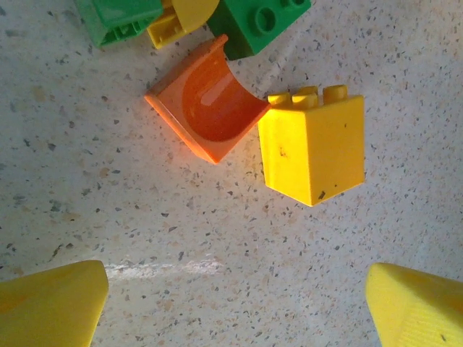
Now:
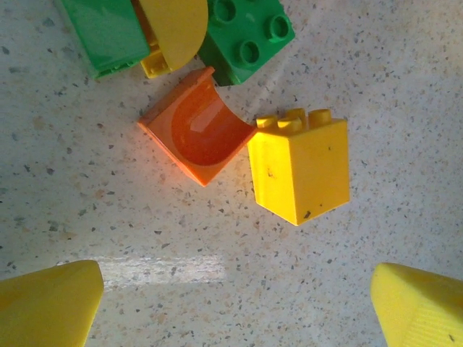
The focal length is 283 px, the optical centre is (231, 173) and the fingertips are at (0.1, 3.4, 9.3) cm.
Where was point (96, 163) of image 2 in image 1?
[100, 139]
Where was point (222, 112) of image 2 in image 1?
[233, 87]
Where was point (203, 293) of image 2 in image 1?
[211, 279]
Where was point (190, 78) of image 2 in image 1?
[200, 49]
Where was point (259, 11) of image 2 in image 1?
out of view
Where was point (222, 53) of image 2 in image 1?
[236, 20]
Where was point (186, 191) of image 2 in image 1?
[194, 171]
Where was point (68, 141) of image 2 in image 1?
[70, 114]
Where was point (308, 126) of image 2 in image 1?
[322, 102]
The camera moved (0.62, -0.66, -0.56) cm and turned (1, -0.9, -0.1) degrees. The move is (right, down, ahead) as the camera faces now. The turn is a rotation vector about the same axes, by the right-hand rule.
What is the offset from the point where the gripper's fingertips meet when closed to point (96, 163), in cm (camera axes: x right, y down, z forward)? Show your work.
Match in image 1: (100, 139)
Lens distortion: small
With the camera's turn undone = (100, 139) rotated by (-1, 0.9, 0.1) degrees = (106, 144)
Disparity in y = 144 − 163 = -19 px
Pixels from centre = 144 − 173 = -29 px
Depth = (focal length × move down − pixels from centre × move ahead) ÷ disparity = (283 × (-0.66) − (-29) × (-0.56)) ÷ (-19) = (-186.78 − 16.24) ÷ (-19) = -203.02 ÷ (-19) = 10.7 cm
Right of the camera = (x − centre x) × depth ÷ focal length = (96 − 231) × 10.7 ÷ 283 = -5.1 cm
Down from the camera = (y − centre y) × depth ÷ focal length = (163 − 173) × 10.7 ÷ 283 = -0.4 cm
From the fingertips = (right, down, depth) − fingertips = (-5.1, -0.4, 10.7) − (0.1, 3.4, 9.3) = (-5.2, -3.8, 1.4) cm
If I closed now, would that point be between the fingertips? no
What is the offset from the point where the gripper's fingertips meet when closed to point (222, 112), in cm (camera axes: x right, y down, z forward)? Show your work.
Match in image 1: (233, 87)
Lens distortion: small
With the camera's turn undone = (233, 87) rotated by (-1, 0.9, 0.1) degrees = (238, 92)
Disparity in y = 92 − 112 = -20 px
Pixels from centre = 92 − 173 = -81 px
Depth = (focal length × move down − pixels from centre × move ahead) ÷ disparity = (283 × (-0.66) − (-81) × (-0.56)) ÷ (-20) = (-186.78 − 45.36) ÷ (-20) = -232.14 ÷ (-20) = 11.6 cm
Right of the camera = (x − centre x) × depth ÷ focal length = (222 − 231) × 11.6 ÷ 283 = -0.4 cm
Down from the camera = (y − centre y) × depth ÷ focal length = (112 − 173) × 11.6 ÷ 283 = -2.5 cm
From the fingertips = (right, down, depth) − fingertips = (-0.4, -2.5, 11.6) − (0.1, 3.4, 9.3) = (-0.5, -5.9, 2.3) cm
If I closed now, would that point be between the fingertips? no
